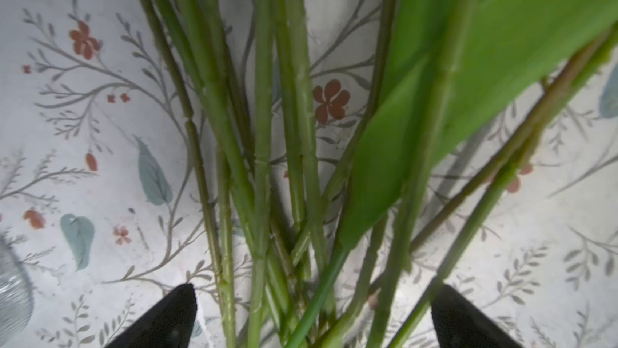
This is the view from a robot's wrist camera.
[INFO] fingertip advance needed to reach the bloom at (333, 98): 4 cm
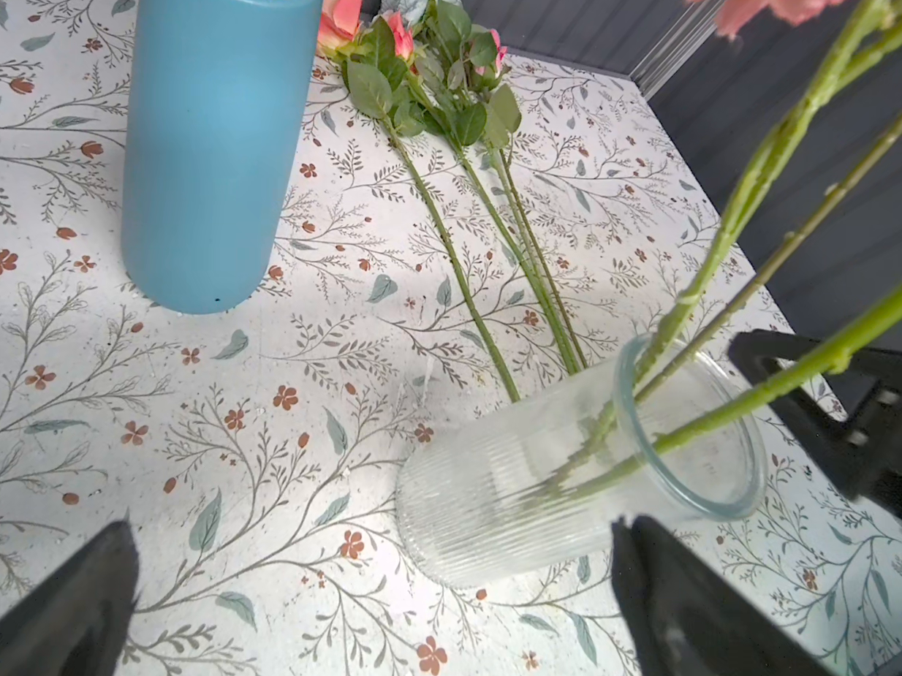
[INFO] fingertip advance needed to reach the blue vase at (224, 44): 15 cm
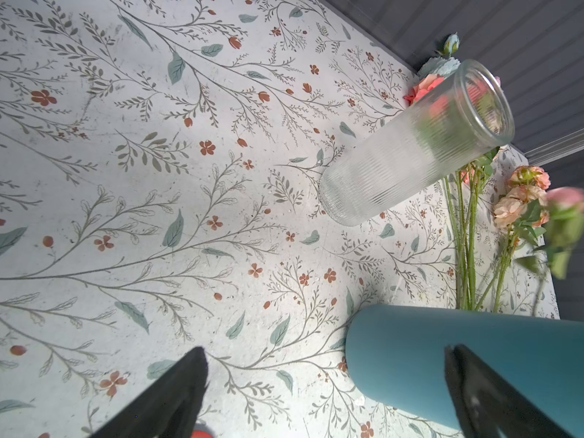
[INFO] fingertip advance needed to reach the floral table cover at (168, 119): 21 cm
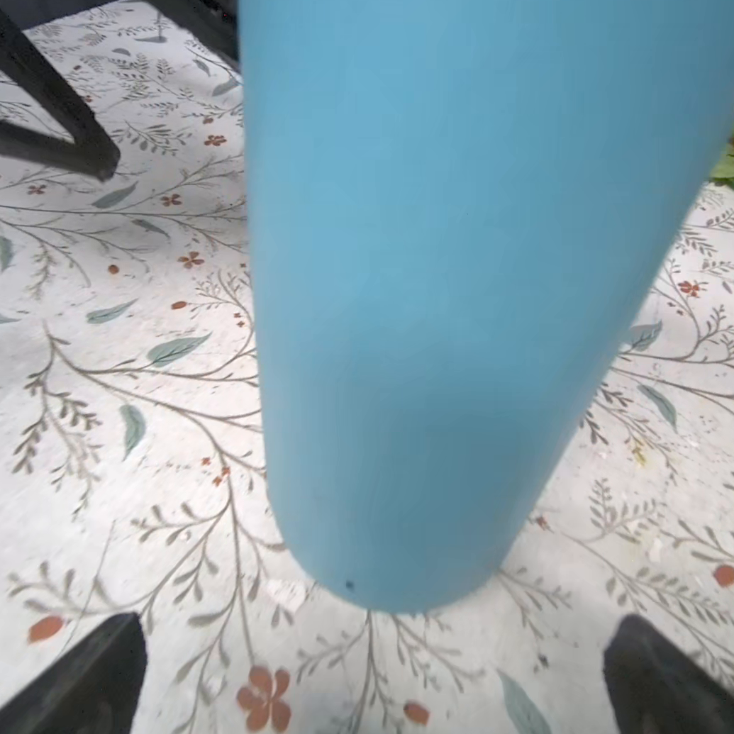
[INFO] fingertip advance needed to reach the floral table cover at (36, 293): 18 cm
